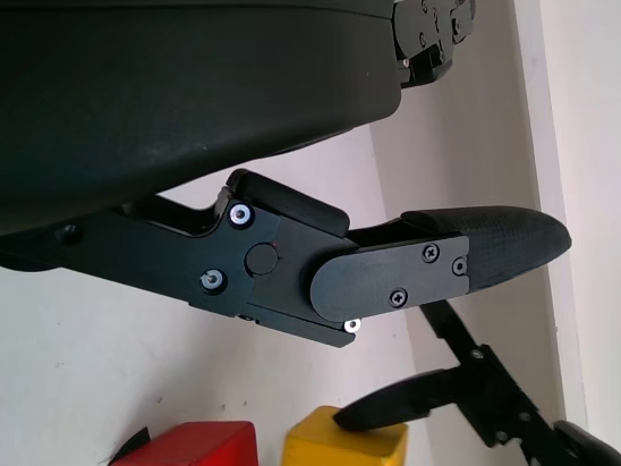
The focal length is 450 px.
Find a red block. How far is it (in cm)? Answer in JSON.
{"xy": [187, 457], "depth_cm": 17.6}
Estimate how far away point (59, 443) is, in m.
0.165
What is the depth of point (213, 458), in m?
0.180
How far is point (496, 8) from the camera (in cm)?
41.4
